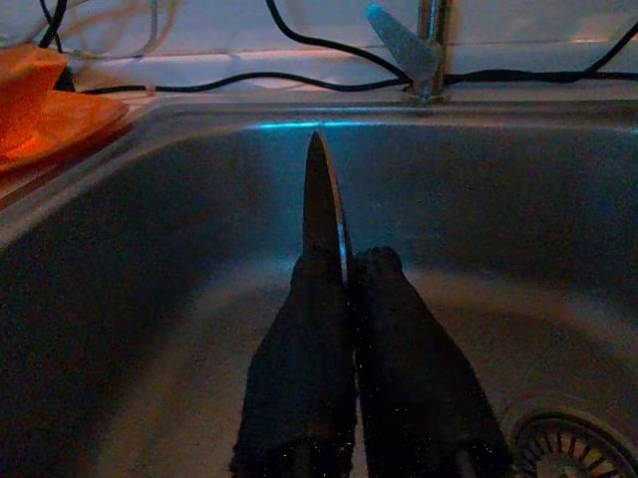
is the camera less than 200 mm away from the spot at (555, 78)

no

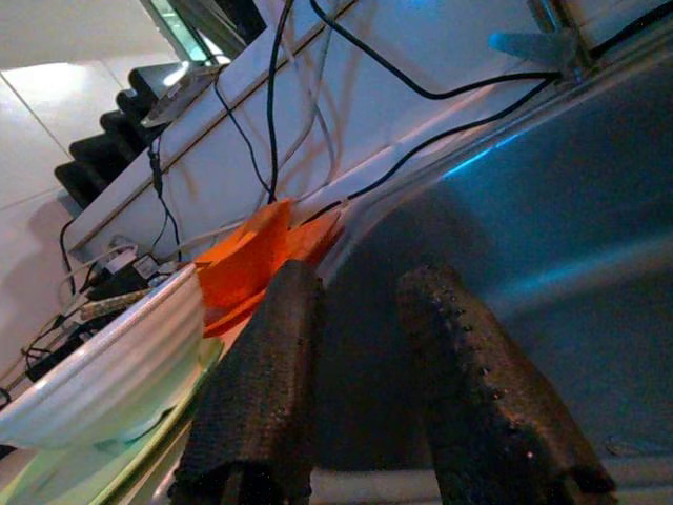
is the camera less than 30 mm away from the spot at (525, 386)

no

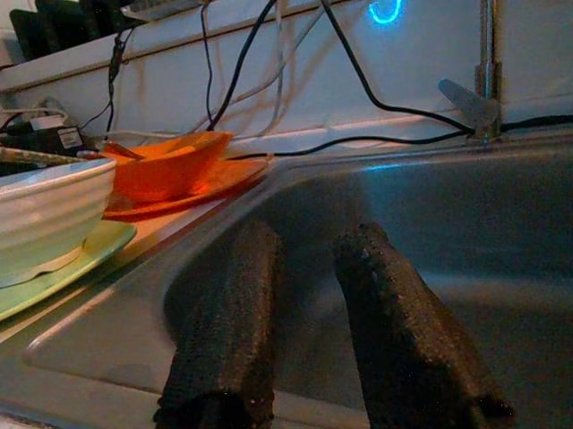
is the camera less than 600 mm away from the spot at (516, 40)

yes

